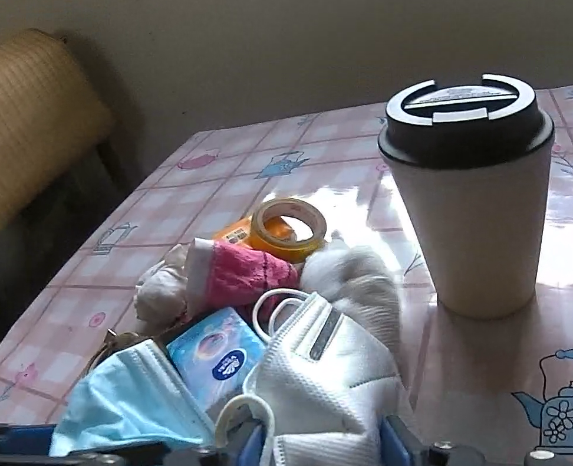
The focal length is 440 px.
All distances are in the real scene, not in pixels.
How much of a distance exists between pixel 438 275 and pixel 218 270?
14.1 cm

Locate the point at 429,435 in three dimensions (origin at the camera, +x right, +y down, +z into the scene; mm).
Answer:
(68, 95, 185)

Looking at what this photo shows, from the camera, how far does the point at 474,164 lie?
0.546ft

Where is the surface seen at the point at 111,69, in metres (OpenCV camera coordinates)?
(-0.570, -0.556, 1.289)

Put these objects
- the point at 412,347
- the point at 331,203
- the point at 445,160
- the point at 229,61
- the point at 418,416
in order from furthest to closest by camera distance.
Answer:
1. the point at 229,61
2. the point at 331,203
3. the point at 412,347
4. the point at 418,416
5. the point at 445,160

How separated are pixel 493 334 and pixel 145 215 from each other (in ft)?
1.409

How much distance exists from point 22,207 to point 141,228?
0.696 meters

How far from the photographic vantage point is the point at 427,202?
19.5 centimetres

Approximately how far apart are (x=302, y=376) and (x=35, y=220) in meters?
1.210

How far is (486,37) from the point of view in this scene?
0.971 meters

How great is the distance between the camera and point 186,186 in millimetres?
562

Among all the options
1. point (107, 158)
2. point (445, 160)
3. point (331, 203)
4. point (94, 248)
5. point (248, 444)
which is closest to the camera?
point (248, 444)

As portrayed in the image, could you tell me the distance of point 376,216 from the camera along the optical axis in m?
0.361

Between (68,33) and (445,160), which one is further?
(68,33)

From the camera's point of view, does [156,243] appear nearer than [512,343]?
No

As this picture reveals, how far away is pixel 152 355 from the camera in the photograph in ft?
0.744

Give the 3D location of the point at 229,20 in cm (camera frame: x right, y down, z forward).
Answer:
(-16.6, -60.5, 113.1)

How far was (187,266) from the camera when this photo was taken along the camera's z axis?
29.6 cm

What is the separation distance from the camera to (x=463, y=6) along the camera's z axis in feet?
3.099

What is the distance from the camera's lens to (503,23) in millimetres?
934

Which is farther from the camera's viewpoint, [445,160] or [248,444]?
[445,160]

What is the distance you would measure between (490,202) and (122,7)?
1.343 m

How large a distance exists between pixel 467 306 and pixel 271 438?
15.7 cm
